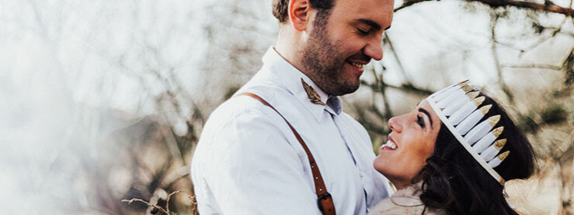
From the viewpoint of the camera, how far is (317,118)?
1859mm

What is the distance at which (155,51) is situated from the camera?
10494 mm

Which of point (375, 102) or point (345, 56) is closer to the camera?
point (345, 56)

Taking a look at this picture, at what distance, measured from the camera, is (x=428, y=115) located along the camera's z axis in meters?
2.00

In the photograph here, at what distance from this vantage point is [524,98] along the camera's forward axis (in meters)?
6.52

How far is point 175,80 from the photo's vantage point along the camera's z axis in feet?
33.7

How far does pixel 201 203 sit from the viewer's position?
1.68 meters

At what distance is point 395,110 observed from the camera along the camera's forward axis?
25.5ft

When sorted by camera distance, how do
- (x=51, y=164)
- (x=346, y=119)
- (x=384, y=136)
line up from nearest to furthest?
(x=346, y=119), (x=384, y=136), (x=51, y=164)

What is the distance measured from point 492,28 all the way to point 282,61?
4108 mm

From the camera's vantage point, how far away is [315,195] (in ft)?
5.18

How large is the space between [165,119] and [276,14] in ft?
27.7

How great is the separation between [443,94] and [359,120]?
582cm

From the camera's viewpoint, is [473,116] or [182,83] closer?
[473,116]

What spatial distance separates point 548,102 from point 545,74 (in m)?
0.40

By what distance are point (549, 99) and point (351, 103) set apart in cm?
279

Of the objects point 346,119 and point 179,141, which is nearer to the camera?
point 346,119

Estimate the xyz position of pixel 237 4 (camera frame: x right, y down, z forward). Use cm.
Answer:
(-78, -161, 941)

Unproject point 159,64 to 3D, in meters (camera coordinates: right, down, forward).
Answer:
(-2.22, -0.76, 10.45)

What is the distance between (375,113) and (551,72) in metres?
2.59

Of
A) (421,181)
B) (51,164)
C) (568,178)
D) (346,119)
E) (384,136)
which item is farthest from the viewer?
(51,164)

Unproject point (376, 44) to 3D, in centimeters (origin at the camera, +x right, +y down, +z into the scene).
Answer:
(29, -20, 193)

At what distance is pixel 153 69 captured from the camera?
1038cm
